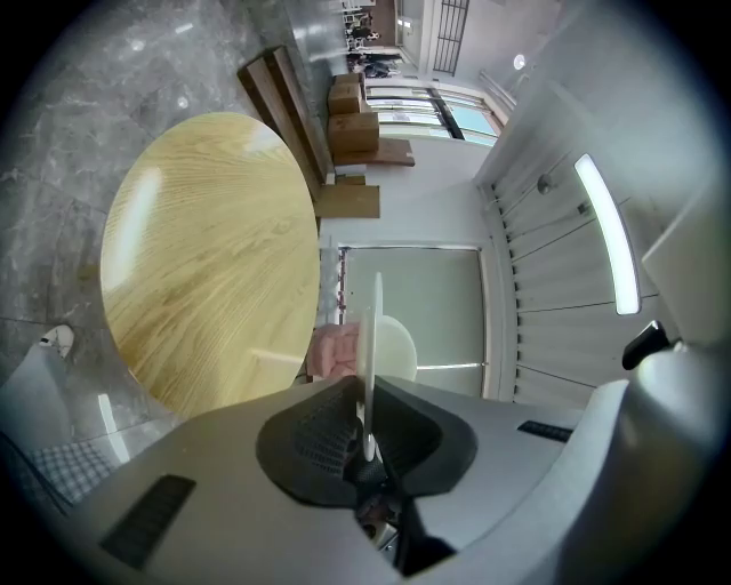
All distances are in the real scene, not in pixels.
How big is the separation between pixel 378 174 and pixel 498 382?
11.663 ft

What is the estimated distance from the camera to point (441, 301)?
2239mm

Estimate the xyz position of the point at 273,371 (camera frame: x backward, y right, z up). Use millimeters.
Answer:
(-326, -187, -169)

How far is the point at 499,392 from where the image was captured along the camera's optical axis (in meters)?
1.782

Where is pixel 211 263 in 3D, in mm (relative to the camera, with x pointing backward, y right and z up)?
(-180, -192, 38)

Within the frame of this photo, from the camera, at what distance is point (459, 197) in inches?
89.58

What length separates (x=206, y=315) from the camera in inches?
6.82

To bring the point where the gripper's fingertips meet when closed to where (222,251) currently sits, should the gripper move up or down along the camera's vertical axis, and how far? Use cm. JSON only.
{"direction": "up", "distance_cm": 11.0}

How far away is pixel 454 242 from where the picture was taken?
2221mm

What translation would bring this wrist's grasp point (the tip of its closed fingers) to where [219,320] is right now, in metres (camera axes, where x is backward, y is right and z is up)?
(-0.086, -0.202, 0.015)

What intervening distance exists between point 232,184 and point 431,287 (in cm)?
237.5

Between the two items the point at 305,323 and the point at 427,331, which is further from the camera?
the point at 427,331

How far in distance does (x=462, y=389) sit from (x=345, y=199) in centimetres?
319.6

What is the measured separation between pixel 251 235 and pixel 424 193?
273.8cm

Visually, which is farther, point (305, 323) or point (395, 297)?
point (395, 297)

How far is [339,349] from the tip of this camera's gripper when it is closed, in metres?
1.953

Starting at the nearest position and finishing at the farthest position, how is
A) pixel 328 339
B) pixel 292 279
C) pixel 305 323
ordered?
1. pixel 292 279
2. pixel 305 323
3. pixel 328 339

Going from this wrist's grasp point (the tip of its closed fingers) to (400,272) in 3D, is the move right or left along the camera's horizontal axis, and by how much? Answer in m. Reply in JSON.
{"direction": "right", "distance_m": 0.524}

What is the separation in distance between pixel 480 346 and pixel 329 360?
2059 mm

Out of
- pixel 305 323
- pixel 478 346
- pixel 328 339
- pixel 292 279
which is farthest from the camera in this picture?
pixel 478 346

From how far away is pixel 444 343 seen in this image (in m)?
2.167

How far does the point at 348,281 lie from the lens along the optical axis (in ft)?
7.691

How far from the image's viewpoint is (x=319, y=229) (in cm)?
234.8

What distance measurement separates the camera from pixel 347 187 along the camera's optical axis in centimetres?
234.3

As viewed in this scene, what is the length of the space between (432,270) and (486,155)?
106.07 inches

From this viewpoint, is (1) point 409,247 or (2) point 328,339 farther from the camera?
(1) point 409,247

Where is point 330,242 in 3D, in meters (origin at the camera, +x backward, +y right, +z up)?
(-2.311, -0.427, 0.691)
